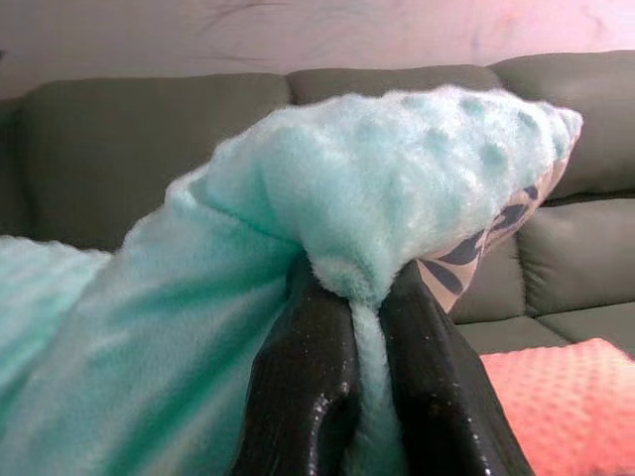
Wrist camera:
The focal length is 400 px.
[request] distance camera the point at x=476, y=168
Options: 6.9 cm | 9.7 cm | 13.7 cm | 19.2 cm
[reply] 9.7 cm
[request] Which lies at a shorter distance from the camera: the point at x=322, y=307 or the point at x=209, y=21?
Options: the point at x=209, y=21 | the point at x=322, y=307
[reply] the point at x=322, y=307
[request] How far into the scene is the point at x=573, y=80, counting from the camera?
Options: 441.2 cm | 260.4 cm | 90.7 cm | 153.7 cm
[reply] 90.7 cm
[request] Which one is closer to the lens, the point at x=430, y=301 or the point at x=120, y=290, in this image?
Options: the point at x=120, y=290 | the point at x=430, y=301
[reply] the point at x=430, y=301
[request] The point at x=209, y=21 from the point at x=120, y=290, distance?
Options: 99.0 cm | 217.1 cm | 476.3 cm
[reply] 99.0 cm
[request] In this image, is the point at x=205, y=362 over 13 cm away from the camera?
Options: Yes | No
[reply] No
[request] Now find how far the point at x=573, y=80 is from the point at x=322, y=307.
Options: 51.6 cm | 108.4 cm | 227.7 cm
[reply] 108.4 cm
